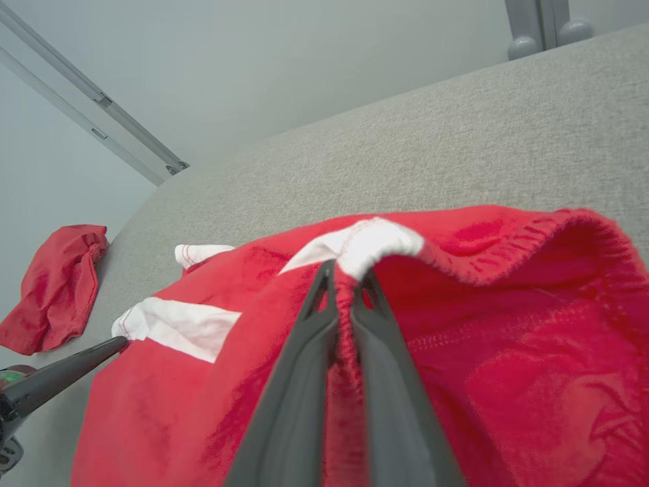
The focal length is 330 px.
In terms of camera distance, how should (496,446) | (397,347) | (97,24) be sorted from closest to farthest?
(397,347) → (496,446) → (97,24)

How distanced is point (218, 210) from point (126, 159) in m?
0.75

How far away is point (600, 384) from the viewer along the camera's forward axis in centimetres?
9.7

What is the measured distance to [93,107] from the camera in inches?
36.01

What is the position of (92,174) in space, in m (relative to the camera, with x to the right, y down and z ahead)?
(-0.601, -0.179, 0.860)

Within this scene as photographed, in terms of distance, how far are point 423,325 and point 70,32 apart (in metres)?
1.05

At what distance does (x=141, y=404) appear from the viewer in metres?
0.20

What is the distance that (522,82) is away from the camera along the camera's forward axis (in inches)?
8.83

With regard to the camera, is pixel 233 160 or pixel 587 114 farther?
pixel 233 160

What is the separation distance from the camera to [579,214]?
10.0 cm

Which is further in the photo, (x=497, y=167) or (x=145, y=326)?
(x=145, y=326)

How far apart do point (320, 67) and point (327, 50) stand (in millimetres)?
40

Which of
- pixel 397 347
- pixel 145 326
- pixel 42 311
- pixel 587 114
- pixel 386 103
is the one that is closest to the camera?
pixel 397 347

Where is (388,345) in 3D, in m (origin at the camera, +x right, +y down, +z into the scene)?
(0.013, 0.021, 0.070)

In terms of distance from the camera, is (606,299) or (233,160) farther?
(233,160)

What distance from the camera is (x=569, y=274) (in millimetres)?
110

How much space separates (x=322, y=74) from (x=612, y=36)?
512 mm

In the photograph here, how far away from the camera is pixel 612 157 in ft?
0.49

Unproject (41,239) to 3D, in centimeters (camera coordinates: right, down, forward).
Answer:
(-65.9, -0.9, 77.0)

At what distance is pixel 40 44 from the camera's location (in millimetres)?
823

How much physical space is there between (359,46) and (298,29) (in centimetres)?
11.4

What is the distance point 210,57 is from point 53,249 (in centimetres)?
48.5

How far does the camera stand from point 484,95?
0.24 meters
